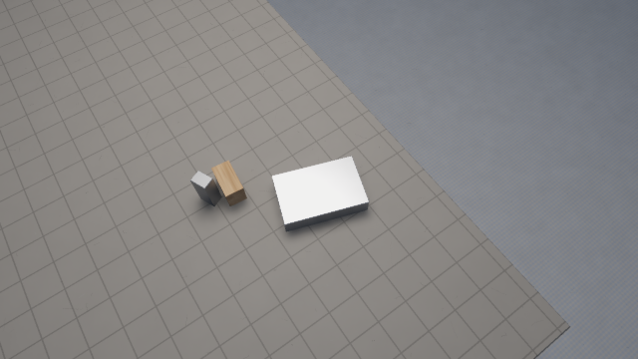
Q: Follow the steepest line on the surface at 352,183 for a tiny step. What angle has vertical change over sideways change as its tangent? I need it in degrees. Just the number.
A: 0
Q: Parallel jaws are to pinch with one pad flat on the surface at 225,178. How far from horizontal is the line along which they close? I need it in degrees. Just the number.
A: 90
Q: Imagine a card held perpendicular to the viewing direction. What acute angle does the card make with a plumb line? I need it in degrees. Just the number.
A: 62
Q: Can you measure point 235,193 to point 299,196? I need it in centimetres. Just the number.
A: 9.3
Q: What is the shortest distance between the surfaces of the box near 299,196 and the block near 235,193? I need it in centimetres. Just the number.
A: 4.3
